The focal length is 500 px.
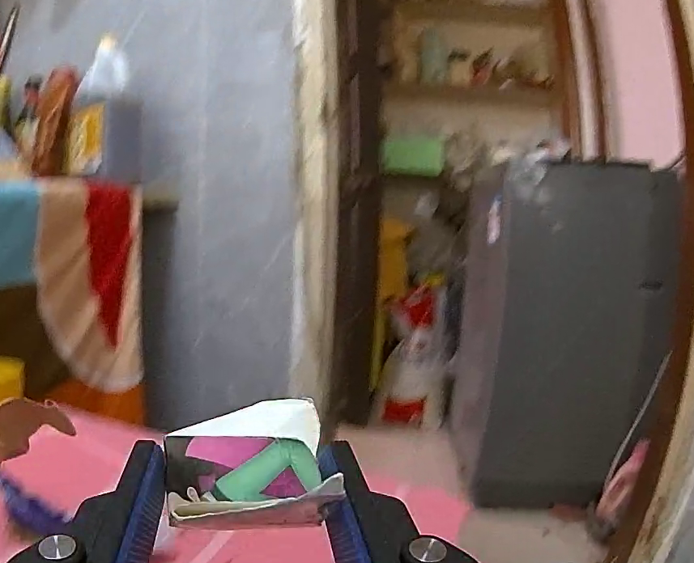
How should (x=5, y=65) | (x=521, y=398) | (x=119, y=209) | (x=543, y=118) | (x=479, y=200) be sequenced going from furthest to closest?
(x=543, y=118), (x=479, y=200), (x=521, y=398), (x=5, y=65), (x=119, y=209)

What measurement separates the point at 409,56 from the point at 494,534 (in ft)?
5.688

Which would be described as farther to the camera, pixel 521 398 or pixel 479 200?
pixel 479 200

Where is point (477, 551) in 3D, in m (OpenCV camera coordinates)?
(0.326, 0.592, 0.987)

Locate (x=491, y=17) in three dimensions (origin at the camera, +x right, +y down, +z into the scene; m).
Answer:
(0.666, -1.112, 1.850)

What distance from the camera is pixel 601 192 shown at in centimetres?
102.1

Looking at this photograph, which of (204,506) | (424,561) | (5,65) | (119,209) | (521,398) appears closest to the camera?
(424,561)

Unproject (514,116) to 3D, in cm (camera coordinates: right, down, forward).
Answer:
(71.9, -67.8, 191.5)

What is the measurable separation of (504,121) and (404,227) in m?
0.721

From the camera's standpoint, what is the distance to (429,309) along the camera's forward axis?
1.643m

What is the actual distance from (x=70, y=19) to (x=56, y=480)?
869 mm

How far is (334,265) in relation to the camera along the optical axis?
2.645ft

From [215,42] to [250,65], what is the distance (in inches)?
3.11

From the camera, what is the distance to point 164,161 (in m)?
0.774

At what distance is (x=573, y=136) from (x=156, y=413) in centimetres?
174.6

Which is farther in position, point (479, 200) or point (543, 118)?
point (543, 118)

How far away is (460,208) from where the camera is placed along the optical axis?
1622 mm

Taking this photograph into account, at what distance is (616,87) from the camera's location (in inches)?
57.46

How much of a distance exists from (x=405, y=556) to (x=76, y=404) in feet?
2.033

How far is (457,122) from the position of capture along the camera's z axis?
1.943 m

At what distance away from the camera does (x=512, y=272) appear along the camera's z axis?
41.87 inches

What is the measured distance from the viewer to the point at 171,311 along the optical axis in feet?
2.629

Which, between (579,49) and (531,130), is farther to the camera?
(531,130)
